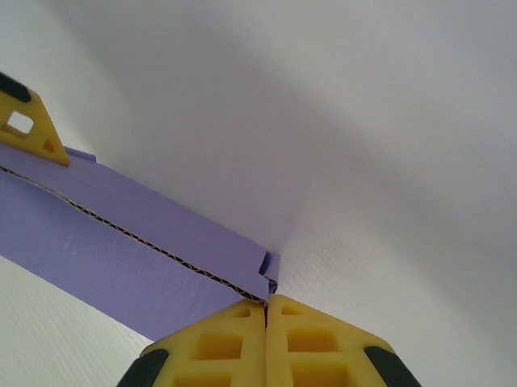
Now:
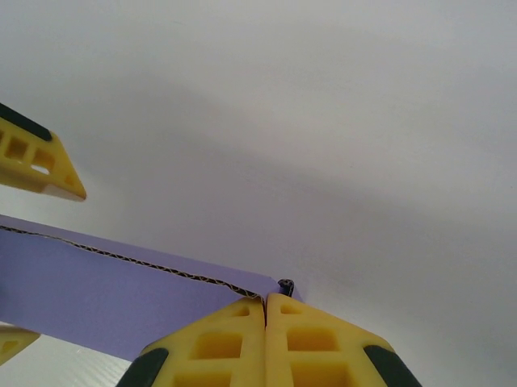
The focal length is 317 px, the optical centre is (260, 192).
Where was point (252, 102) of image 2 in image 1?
[302, 36]
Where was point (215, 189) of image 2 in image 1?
[232, 126]
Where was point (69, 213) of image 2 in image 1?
[79, 101]
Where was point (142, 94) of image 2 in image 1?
out of view
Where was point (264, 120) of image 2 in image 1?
[308, 63]
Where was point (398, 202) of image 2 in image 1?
[413, 205]
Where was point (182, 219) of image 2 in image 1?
[190, 147]
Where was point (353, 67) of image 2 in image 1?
[434, 28]
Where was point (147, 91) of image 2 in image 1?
out of view
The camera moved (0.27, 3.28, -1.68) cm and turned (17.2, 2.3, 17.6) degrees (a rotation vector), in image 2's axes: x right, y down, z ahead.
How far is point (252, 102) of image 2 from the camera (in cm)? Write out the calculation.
Same point in image 1: (302, 36)
Lens distortion: small
Corrected for the turn = (302, 36) rotated by (-17.2, -2.3, -17.6) degrees = (255, 138)
Shift in y = 138 - 102 = 36 px
Pixels from centre = 138 - 192 = -54 px
Depth = (focal length * move down - pixels from centre * move ahead) / shift = (317 * 3.28 - (-54) * (-1.68)) / 36 = (1039.76 - 90.72) / 36 = 949.04 / 36 = 26.4 cm
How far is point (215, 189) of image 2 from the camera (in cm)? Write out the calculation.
Same point in image 1: (232, 126)
Lens distortion: small
Corrected for the turn = (232, 126) rotated by (-17.2, -2.3, -17.6) degrees = (216, 234)
Shift in y = 234 - 189 = 45 px
Pixels from centre = 234 - 192 = 42 px
Depth = (focal length * move down - pixels from centre * move ahead) / shift = (317 * 3.28 - 42 * (-1.68)) / 45 = (1039.76 - (-70.56)) / 45 = 1110.32 / 45 = 24.7 cm
